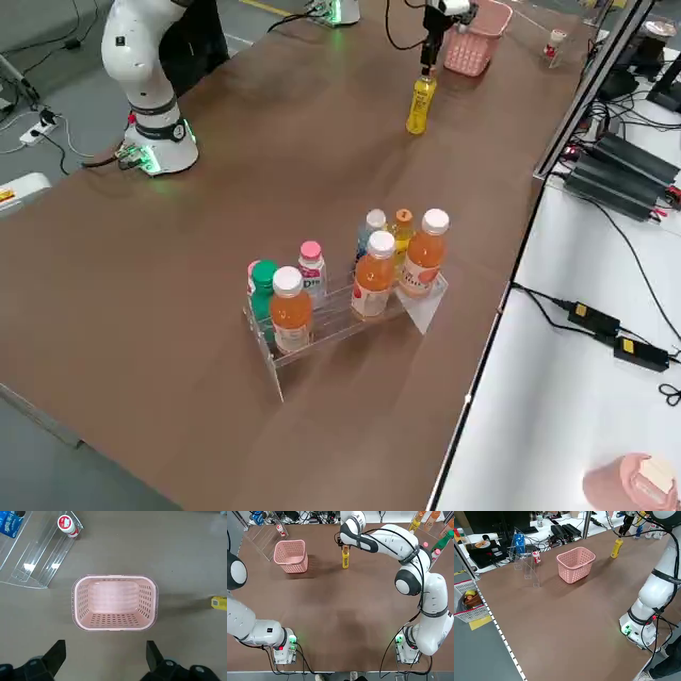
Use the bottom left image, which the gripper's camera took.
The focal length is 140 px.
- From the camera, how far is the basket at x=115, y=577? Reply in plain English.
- Roughly 0.475 meters from the viewpoint.
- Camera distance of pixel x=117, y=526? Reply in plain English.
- That's 0.609 meters.
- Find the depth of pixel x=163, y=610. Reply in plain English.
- That's 0.674 meters.
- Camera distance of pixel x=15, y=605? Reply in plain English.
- Approximately 0.638 meters.
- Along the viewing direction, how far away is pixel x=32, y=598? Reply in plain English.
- Its depth is about 0.638 meters.
